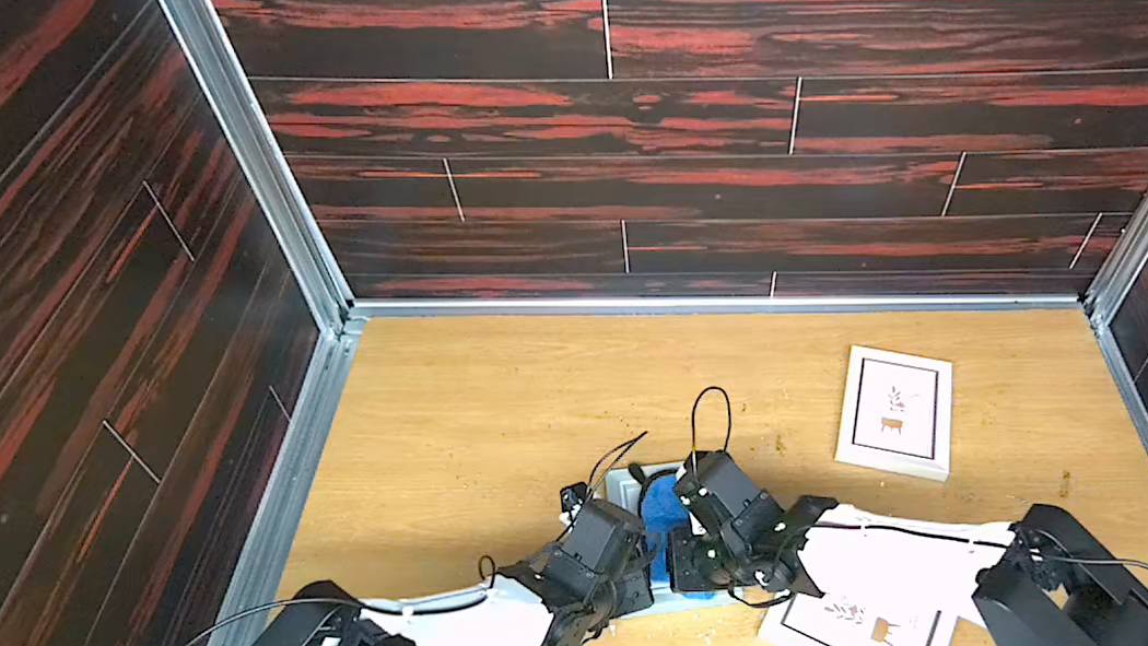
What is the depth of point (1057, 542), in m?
0.518
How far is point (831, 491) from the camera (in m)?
1.041
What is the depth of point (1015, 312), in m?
1.247
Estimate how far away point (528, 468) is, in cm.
104.8
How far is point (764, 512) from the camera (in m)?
0.741
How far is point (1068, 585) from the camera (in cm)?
55.2
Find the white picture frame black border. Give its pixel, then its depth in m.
(893, 417), 1.091 m
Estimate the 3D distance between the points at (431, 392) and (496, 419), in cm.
11.1
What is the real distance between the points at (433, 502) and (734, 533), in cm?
47.2
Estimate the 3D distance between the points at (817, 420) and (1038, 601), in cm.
61.5
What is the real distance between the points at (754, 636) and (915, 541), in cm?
36.7
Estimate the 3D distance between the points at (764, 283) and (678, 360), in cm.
19.5
